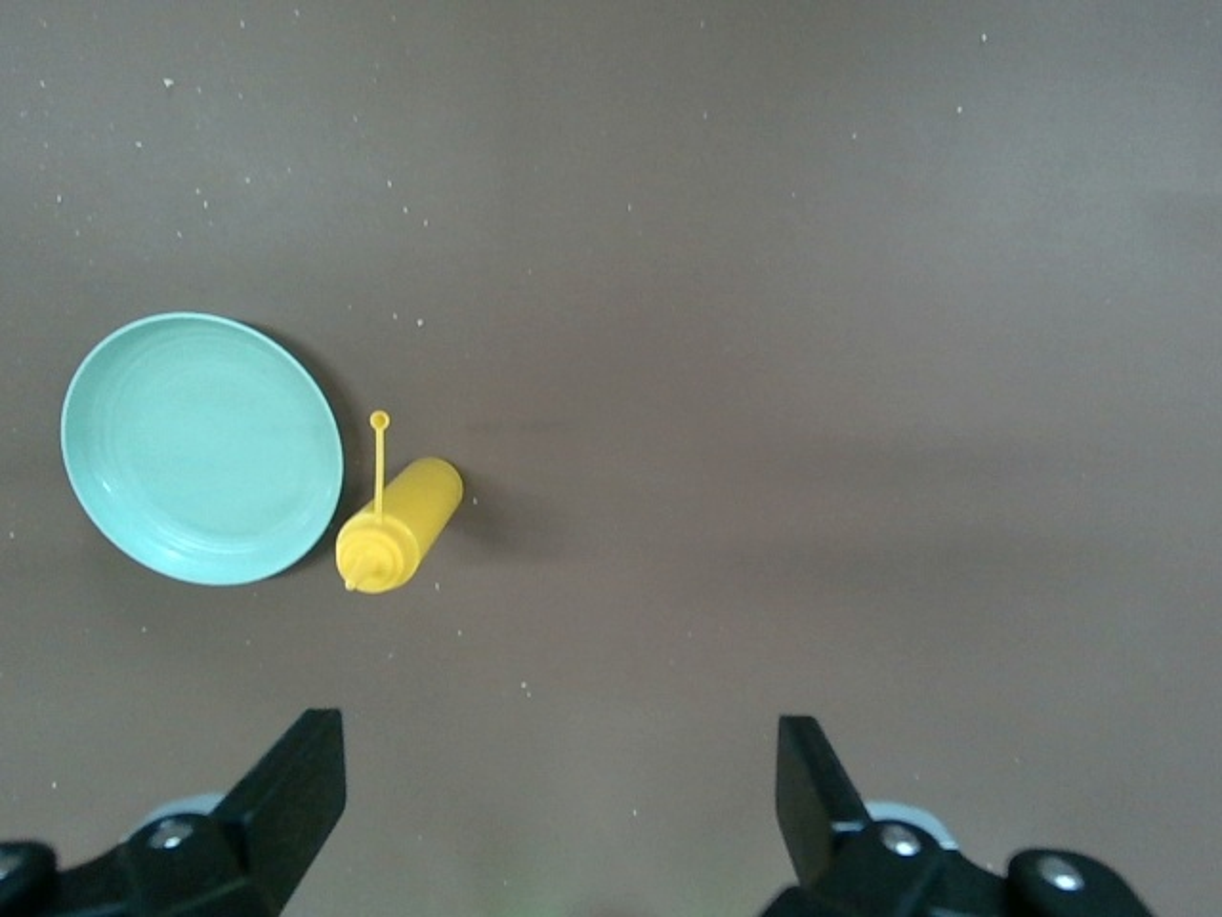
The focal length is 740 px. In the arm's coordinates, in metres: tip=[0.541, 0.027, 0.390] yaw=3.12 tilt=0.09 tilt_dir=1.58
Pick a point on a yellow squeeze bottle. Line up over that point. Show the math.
Yellow squeeze bottle: at (384, 543)
Where the gripper would land: (594, 434)
Error right in the image ≈ -0.115 m
Error up in the image ≈ -0.034 m
Image right, in the arm's axes = (cos(yaw), sin(yaw)) = (cos(3.12), sin(3.12)) = (-1.000, 0.022)
Image up, in the arm's axes = (-sin(yaw), cos(yaw)) = (-0.022, -1.000)
Move = error right × image right + error up × image up = -0.115 × (-1.000, 0.022) + (-0.034) × (-0.022, -1.000) = (0.116, 0.031) m
New position = tip + move = (0.541, 0.027) + (0.116, 0.031) = (0.657, 0.058) m
Distance to move = √(0.116² + 0.031²) = 0.120 m
Already lined up (within 0.02 m)? 0.120 ≥ 0.02, so no
